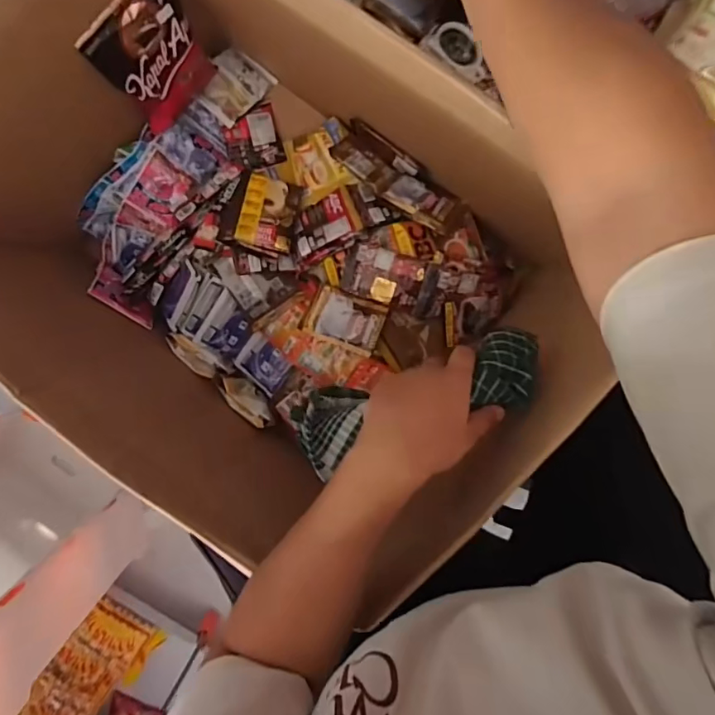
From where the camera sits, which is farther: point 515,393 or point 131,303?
point 131,303

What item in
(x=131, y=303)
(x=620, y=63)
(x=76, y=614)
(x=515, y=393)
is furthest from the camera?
(x=76, y=614)

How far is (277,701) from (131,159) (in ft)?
1.988

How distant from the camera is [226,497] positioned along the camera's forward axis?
0.511 metres

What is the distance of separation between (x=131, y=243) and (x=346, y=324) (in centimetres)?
33.4

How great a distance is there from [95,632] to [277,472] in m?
0.726

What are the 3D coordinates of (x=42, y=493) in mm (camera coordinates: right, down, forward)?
(-662, 279, 982)

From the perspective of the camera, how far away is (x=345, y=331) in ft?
2.097

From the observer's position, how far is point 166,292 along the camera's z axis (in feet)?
2.176

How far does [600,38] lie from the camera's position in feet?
0.808

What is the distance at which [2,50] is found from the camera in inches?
14.91

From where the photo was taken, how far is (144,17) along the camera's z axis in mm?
477

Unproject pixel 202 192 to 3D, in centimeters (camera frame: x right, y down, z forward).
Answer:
(-21.6, -23.0, 63.2)

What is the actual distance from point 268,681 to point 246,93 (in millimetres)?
676

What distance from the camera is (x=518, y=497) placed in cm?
58.1

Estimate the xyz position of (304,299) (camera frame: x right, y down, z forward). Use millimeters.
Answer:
(-78, -85, 671)

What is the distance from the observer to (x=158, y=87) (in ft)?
1.776

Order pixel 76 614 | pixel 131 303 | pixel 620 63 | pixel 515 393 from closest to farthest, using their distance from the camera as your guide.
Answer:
pixel 620 63 < pixel 515 393 < pixel 131 303 < pixel 76 614

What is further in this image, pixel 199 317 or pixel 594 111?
pixel 199 317

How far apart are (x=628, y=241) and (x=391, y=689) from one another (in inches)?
11.07

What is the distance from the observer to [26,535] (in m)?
0.970

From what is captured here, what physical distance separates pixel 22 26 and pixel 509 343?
1.718ft

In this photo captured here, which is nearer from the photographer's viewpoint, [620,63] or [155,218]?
[620,63]
